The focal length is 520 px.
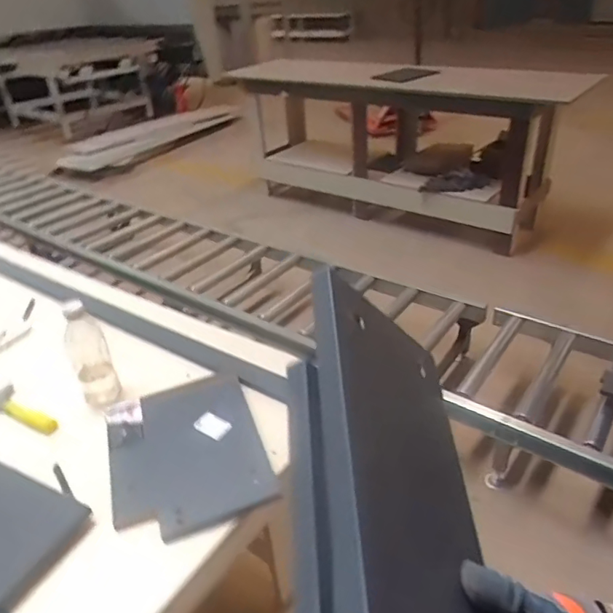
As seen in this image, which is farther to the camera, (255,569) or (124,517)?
(255,569)

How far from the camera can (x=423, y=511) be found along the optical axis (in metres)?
0.41

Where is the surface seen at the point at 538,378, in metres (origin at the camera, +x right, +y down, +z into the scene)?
(0.874, 0.273, 1.952)

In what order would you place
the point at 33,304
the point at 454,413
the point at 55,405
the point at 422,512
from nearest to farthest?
1. the point at 422,512
2. the point at 55,405
3. the point at 33,304
4. the point at 454,413

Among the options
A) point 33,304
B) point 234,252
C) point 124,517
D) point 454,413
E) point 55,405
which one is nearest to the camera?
point 124,517

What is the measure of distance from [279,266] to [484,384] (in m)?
1.16

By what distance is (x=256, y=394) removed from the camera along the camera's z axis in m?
1.09

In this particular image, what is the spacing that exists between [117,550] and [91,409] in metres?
0.34

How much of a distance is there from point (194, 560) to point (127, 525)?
13.5cm

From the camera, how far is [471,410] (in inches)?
62.50

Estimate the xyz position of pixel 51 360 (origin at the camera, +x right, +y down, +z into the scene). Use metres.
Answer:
(-0.580, 0.123, 1.177)

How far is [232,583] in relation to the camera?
1.29 meters

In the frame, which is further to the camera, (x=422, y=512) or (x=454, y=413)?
(x=454, y=413)

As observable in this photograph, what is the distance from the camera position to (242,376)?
1.13m

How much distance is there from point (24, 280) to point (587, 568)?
1880 millimetres

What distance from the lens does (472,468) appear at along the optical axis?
1.78 meters

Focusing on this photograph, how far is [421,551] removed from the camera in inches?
16.37

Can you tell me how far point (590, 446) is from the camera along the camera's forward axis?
143.6 cm

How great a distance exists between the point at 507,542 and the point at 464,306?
918 mm

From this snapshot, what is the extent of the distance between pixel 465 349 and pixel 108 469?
170.9 cm

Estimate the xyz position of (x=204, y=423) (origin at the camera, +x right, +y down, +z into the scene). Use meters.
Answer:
(-0.191, 0.220, 0.976)

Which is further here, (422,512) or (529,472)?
(529,472)

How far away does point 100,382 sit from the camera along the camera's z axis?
1112 millimetres
